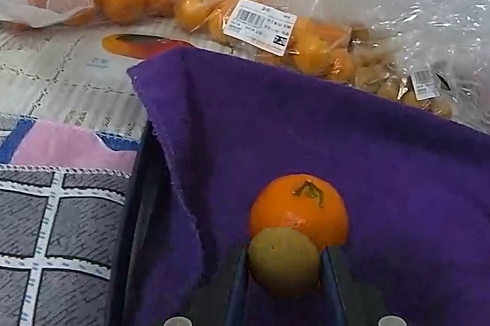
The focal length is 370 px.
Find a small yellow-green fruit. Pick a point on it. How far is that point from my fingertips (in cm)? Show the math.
Where the fingertips would meet: pixel (282, 259), depth ≈ 13.1 cm
Small yellow-green fruit: pixel (283, 260), depth ≈ 11.1 cm
Ahead = object depth - fingertip depth = 11.1 - 13.1 = -2.0 cm
Right of the fingertips ≈ 0.0 cm
Down from the fingertips ≈ -0.5 cm
Straight-line distance = √(ahead² + right² + down²) = √((-2.0)² + 0.0² + (-0.5)²) = 2.1 cm
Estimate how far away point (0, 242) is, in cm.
11.8
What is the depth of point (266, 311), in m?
0.143
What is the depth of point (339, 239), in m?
0.151
